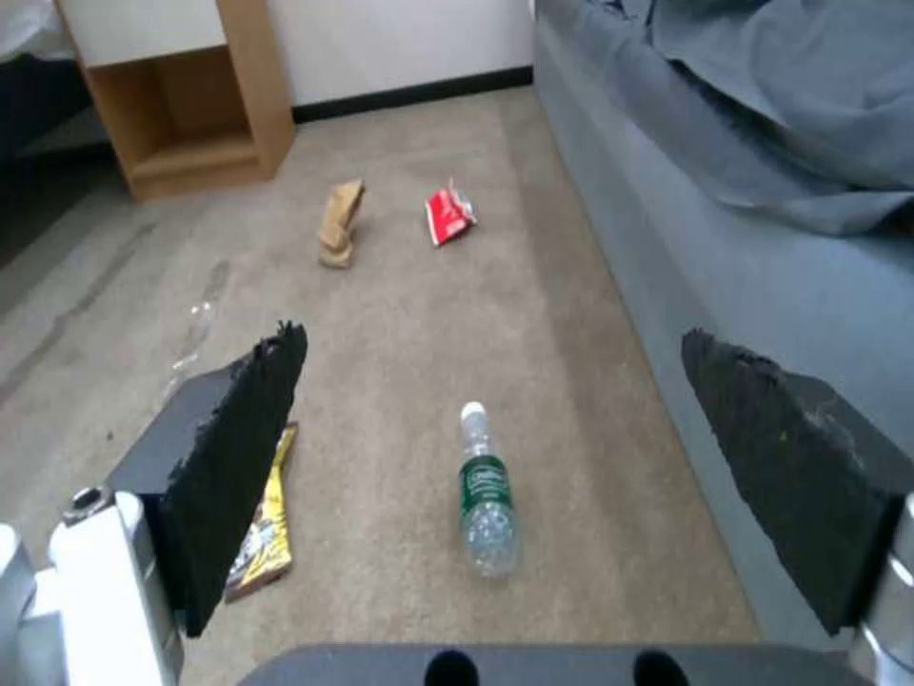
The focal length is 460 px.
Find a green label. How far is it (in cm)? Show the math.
Location: (484, 474)
Endpoints: (460, 488), (507, 479)
Apparent span = √((507 - 460)² + (488 - 479)²) = 48 px
Actual span ≈ 5.2 cm
Distance = focal length × actual span / apparent span = 460 × 5.2 / 48 = 49.8 cm
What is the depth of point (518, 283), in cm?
86.2
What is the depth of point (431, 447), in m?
0.632
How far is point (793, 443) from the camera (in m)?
0.088
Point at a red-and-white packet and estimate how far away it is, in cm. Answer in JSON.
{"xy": [448, 211], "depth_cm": 102.9}
